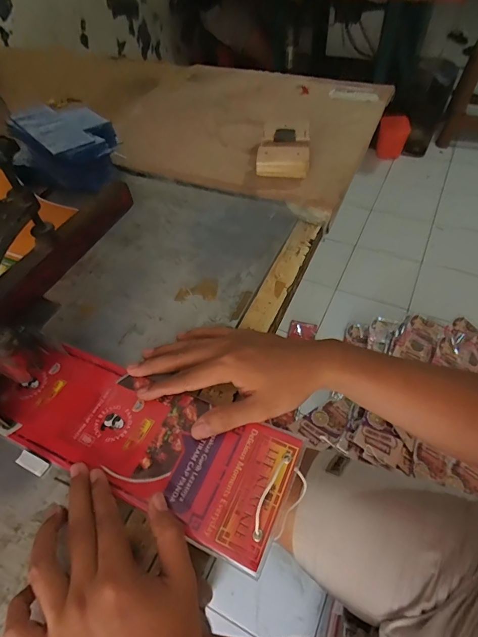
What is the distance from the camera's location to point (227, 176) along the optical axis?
0.607m

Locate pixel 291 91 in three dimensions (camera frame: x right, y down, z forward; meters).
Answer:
(0.112, -0.482, 0.796)

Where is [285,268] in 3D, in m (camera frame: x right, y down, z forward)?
(0.058, -0.063, 0.474)

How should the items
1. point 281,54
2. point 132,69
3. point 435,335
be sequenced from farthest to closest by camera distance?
point 281,54, point 435,335, point 132,69

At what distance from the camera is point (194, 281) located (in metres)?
0.459

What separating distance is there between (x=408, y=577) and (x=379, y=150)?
2387 mm

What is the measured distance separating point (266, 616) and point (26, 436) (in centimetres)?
94.5

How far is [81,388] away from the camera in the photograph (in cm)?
37.8

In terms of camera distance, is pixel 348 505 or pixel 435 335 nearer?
pixel 348 505

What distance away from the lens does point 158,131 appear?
692 mm

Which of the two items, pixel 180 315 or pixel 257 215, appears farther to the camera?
pixel 257 215

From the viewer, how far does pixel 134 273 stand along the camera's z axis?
18.82 inches

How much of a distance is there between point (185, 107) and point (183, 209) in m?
0.338

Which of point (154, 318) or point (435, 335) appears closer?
point (154, 318)

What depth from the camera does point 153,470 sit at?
323 mm

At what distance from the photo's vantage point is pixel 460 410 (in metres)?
0.362

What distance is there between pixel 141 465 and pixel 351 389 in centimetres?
20.2

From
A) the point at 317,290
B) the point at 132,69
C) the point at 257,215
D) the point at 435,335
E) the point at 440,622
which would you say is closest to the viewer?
the point at 440,622

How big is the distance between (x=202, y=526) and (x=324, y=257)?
1.869 meters

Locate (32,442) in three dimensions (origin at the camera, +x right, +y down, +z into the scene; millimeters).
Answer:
(-191, 115, 346)

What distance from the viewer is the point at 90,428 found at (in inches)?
13.79

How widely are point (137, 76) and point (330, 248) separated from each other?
134.8cm

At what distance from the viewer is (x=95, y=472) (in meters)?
0.315
